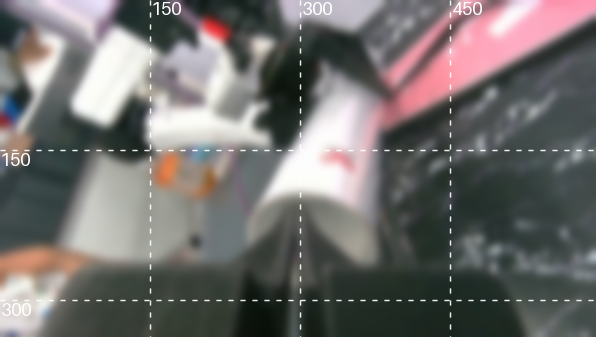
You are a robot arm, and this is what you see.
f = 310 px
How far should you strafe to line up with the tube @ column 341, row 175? Right: 2.3 centimeters.
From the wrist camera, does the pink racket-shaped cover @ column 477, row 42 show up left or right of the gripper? Right.
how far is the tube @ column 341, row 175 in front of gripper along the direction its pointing 1.5 centimeters.
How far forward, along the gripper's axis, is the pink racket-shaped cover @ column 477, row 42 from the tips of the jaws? 31.0 centimeters.
